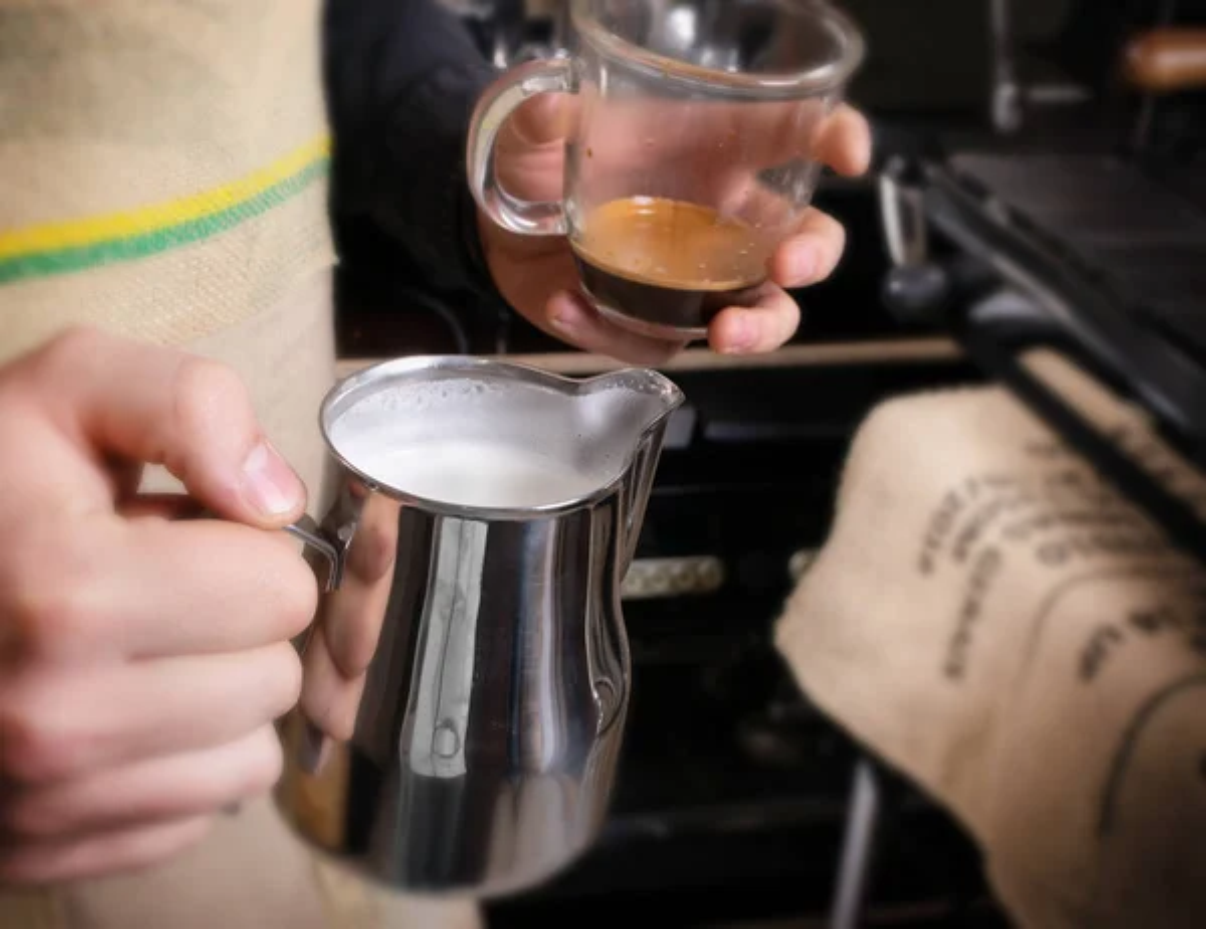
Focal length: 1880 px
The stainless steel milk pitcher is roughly 2.6 in across.
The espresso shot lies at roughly 18.1 in from the camera.
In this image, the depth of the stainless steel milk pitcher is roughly 15.5 in.
